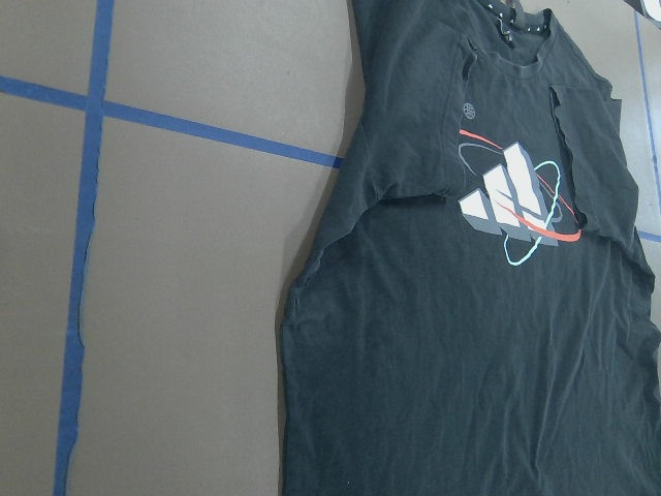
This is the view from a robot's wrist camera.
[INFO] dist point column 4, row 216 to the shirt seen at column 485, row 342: 39 centimetres.
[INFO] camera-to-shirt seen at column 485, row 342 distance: 45 centimetres.
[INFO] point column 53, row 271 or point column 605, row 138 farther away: Point column 605, row 138.
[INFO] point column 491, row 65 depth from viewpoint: 53 centimetres.
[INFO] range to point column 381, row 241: 40 centimetres.
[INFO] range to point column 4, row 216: 26 centimetres.
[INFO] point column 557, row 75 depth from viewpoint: 61 centimetres.
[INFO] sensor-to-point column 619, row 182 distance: 62 centimetres.
